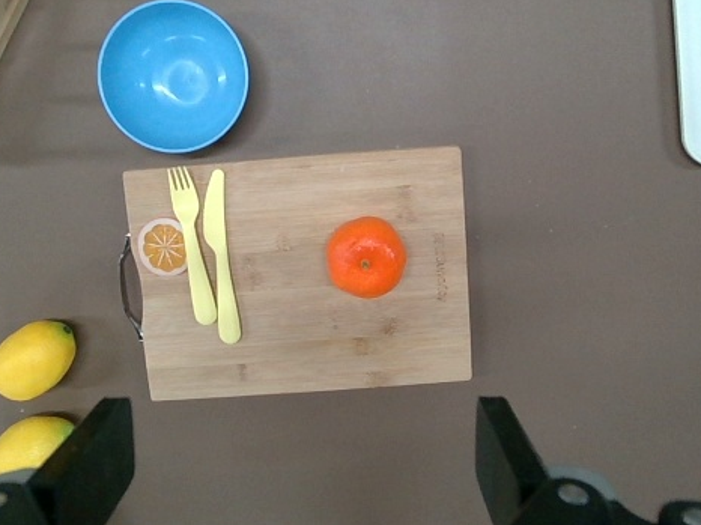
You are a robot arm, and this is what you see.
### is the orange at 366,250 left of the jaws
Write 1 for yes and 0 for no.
0

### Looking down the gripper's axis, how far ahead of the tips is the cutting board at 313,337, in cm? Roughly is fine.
Close to 41 cm.

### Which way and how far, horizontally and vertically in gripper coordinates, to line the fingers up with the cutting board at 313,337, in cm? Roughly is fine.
Shift 2 cm to the left and 12 cm down.

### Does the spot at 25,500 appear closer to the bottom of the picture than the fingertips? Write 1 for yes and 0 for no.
1.

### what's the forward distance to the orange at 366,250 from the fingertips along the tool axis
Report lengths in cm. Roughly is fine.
35 cm ahead.

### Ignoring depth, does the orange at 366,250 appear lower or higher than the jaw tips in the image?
In the image, the orange at 366,250 appears higher than the jaw tips.

